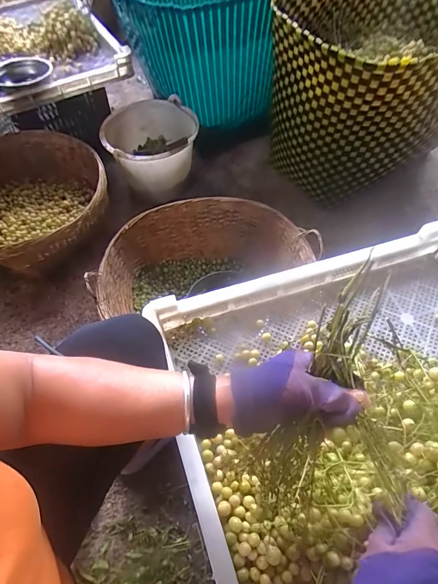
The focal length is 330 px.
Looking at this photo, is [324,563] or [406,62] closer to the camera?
[324,563]

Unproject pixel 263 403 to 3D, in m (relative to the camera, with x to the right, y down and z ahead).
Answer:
(0.040, 0.110, 0.292)

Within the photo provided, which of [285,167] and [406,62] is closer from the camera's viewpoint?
[406,62]

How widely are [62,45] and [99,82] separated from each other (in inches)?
9.02

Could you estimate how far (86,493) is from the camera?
398 millimetres

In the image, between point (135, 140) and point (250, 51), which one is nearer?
point (250, 51)

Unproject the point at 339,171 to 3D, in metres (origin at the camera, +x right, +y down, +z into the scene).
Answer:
(0.355, -0.332, 1.085)

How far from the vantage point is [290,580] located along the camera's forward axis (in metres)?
0.33

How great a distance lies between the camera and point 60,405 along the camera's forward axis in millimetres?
278

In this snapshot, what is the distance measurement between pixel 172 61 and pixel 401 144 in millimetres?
715

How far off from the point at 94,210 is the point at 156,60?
535mm

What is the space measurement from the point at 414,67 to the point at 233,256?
0.58m

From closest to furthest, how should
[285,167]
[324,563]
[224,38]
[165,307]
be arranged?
[324,563] < [165,307] < [224,38] < [285,167]

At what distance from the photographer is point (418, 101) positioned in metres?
0.92

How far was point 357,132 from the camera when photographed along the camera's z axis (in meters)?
0.97

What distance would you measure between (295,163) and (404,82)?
35.1 cm

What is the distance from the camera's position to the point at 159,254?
97.7cm

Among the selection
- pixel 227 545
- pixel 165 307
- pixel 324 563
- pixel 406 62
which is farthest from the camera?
pixel 406 62

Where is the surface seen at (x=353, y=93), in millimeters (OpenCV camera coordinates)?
(315, -447, 896)

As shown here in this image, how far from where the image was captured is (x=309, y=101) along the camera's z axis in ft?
3.24

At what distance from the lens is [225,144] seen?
4.338 ft

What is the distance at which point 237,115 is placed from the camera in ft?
3.99

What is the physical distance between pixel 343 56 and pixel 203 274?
1.918 feet
